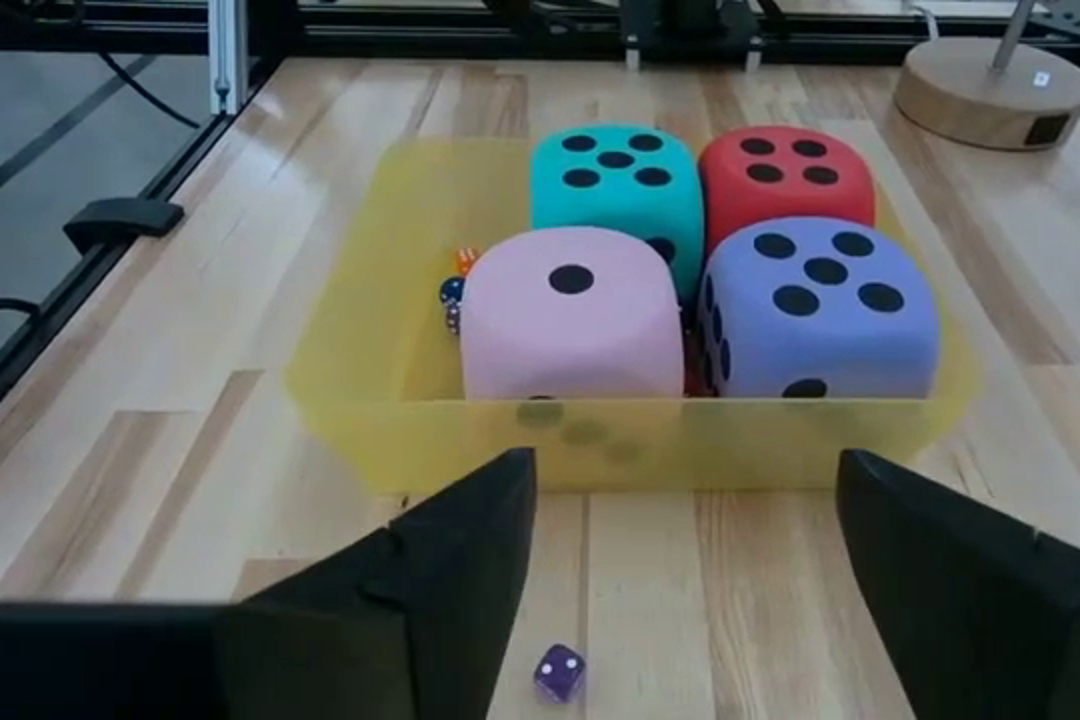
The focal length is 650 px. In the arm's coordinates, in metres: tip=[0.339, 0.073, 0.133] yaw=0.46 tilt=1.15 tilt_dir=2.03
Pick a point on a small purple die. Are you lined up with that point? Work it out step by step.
Small purple die: at (561, 669)
Spot straight below the gripper: below the image
Error right in the image ≈ -0.030 m
Error up in the image ≈ 0.017 m
Image right, in the arm's axes = (cos(yaw), sin(yaw)) = (cos(0.46), sin(0.46)) = (0.896, 0.444)
Image up, in the arm's axes = (-sin(yaw), cos(yaw)) = (-0.444, 0.896)
Move = error right × image right + error up × image up = -0.030 × (0.896, 0.444) + 0.017 × (-0.444, 0.896) = (-0.034, 0.002) m
New position = tip + move = (0.339, 0.073) + (-0.034, 0.002) = (0.305, 0.075) m
Length of the move = √((-0.034)² + 0.002²) = 0.034 m
Lined up (within 0.02 m)? 0.034 ≥ 0.02, so no
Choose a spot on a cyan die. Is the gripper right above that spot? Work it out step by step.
Cyan die: at (615, 171)
Spot straight below the gripper: below the image
Error right in the image ≈ -0.017 m
Error up in the image ≈ 0.211 m
Image right, in the arm's axes = (cos(yaw), sin(yaw)) = (cos(0.46), sin(0.46)) = (0.896, 0.444)
Image up, in the arm's axes = (-sin(yaw), cos(yaw)) = (-0.444, 0.896)
Move = error right × image right + error up × image up = -0.017 × (0.896, 0.444) + 0.211 × (-0.444, 0.896) = (-0.109, 0.182) m
New position = tip + move = (0.339, 0.073) + (-0.109, 0.182) = (0.230, 0.255) m
Length of the move = √((-0.109)² + 0.182²) = 0.212 m
Lined up (within 0.02 m)? 0.212 ≥ 0.02, so no
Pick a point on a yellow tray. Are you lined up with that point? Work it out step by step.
Yellow tray: at (375, 369)
Spot straight below the gripper: below the image
Error right in the image ≈ -0.125 m
Error up in the image ≈ 0.144 m
Image right, in the arm's axes = (cos(yaw), sin(yaw)) = (cos(0.46), sin(0.46)) = (0.896, 0.444)
Image up, in the arm's axes = (-sin(yaw), cos(yaw)) = (-0.444, 0.896)
Move = error right × image right + error up × image up = -0.125 × (0.896, 0.444) + 0.144 × (-0.444, 0.896) = (-0.176, 0.074) m
New position = tip + move = (0.339, 0.073) + (-0.176, 0.074) = (0.163, 0.147) m
Length of the move = √((-0.176)² + 0.074²) = 0.191 m
Lined up (within 0.02 m)? 0.191 ≥ 0.02, so no
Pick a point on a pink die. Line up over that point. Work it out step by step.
Pink die: at (571, 307)
Spot straight below the gripper: below the image
Error right in the image ≈ -0.031 m
Error up in the image ≈ 0.116 m
Image right, in the arm's axes = (cos(yaw), sin(yaw)) = (cos(0.46), sin(0.46)) = (0.896, 0.444)
Image up, in the arm's axes = (-sin(yaw), cos(yaw)) = (-0.444, 0.896)
Move = error right × image right + error up × image up = -0.031 × (0.896, 0.444) + 0.116 × (-0.444, 0.896) = (-0.079, 0.090) m
New position = tip + move = (0.339, 0.073) + (-0.079, 0.090) = (0.260, 0.163) m
Length of the move = √((-0.079)² + 0.090²) = 0.120 m
Lined up before the move (within 0.02 m)? 0.120 ≥ 0.02, so no
